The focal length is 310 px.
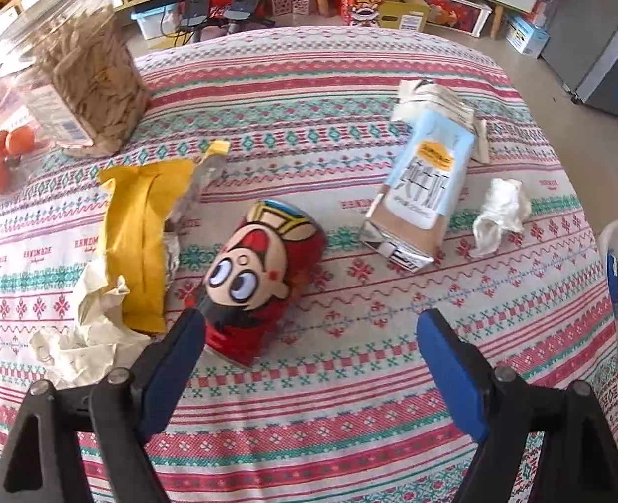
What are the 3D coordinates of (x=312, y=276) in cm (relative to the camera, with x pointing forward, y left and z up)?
(19.5, -0.2, -1.6)

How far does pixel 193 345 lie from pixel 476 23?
4.492ft

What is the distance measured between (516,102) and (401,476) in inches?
16.11

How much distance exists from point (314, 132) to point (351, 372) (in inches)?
7.14

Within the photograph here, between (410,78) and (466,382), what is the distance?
29.7 centimetres

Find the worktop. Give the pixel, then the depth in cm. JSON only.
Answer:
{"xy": [324, 416], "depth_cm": 16.5}

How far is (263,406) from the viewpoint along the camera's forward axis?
165 millimetres

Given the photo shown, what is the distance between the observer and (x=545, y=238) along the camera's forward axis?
21.2 cm

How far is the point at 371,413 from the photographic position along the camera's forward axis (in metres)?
0.17

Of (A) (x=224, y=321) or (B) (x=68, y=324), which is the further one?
(B) (x=68, y=324)

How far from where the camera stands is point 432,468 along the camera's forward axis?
0.15m

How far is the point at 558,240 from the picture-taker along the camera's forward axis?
0.21 metres

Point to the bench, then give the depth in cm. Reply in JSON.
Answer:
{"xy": [324, 441], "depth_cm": 15.9}

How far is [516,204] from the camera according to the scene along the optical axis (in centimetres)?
18.0

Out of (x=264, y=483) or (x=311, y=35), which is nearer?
(x=264, y=483)

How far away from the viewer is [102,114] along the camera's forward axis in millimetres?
187

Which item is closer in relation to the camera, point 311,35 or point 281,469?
point 281,469

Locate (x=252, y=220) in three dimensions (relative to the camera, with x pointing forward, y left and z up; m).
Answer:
(0.158, 0.030, 0.016)

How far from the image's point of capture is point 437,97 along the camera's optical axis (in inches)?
9.21
